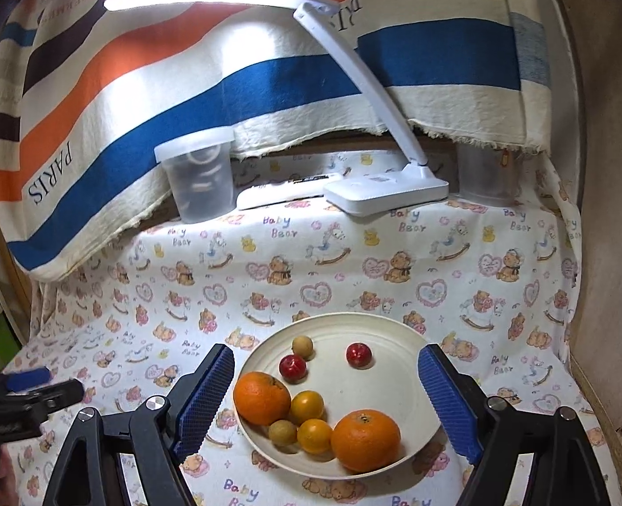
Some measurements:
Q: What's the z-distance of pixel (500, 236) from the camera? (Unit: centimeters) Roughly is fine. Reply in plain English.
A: Pixel (500, 236) has a depth from the camera of 24 centimeters.
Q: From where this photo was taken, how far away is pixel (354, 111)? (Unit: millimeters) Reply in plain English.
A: From the viewpoint of this photo, pixel (354, 111) is 320 millimeters away.
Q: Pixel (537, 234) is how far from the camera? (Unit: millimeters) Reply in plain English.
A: Seen from the camera, pixel (537, 234) lies at a depth of 229 millimeters.
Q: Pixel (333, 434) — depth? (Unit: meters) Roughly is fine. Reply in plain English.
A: The range from the camera to pixel (333, 434) is 0.16 meters.
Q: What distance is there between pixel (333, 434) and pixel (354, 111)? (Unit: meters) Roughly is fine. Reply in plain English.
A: The actual distance between pixel (333, 434) and pixel (354, 111) is close to 0.35 meters.
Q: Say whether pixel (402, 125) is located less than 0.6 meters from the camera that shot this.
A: Yes
